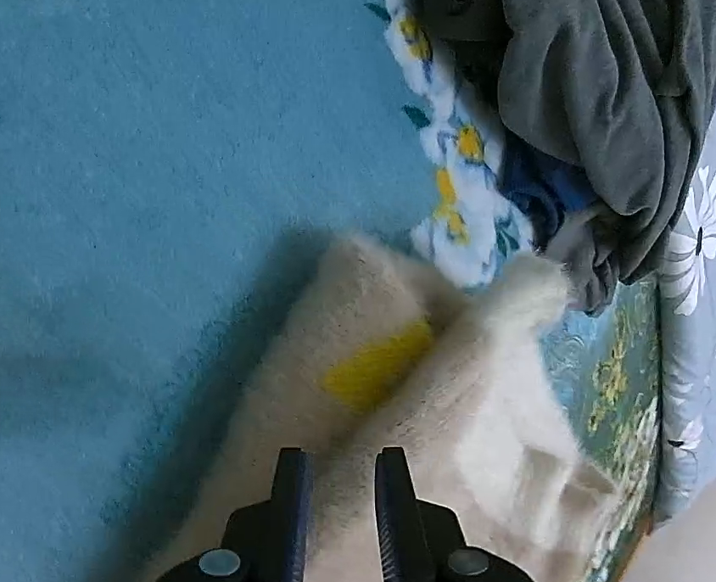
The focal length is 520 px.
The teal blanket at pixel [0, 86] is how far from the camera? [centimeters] Maybe 11.7 centimeters.
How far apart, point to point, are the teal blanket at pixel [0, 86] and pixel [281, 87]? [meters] roughly 0.103 meters
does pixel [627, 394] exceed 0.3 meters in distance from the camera Yes
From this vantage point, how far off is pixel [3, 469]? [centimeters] That's 13.2 centimeters.
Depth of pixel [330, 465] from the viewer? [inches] Depth: 6.4 inches.
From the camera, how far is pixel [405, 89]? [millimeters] Pixel [405, 89] sits about 234 millimeters away.
